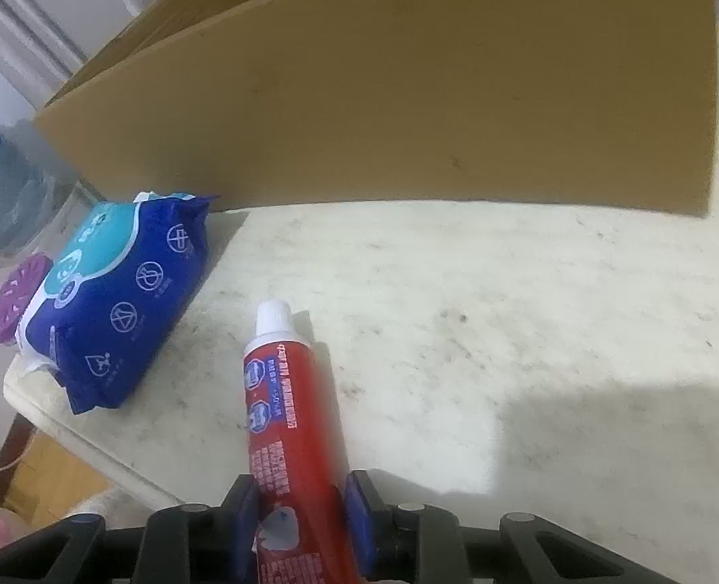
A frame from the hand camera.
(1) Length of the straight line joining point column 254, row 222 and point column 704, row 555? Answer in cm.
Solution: 28.3 cm
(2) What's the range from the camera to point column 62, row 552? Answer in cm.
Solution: 6.3 cm
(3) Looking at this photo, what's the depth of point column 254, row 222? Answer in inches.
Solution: 11.9 in
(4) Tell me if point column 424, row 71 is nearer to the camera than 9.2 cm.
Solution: No
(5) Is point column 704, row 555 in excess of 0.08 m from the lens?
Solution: Yes
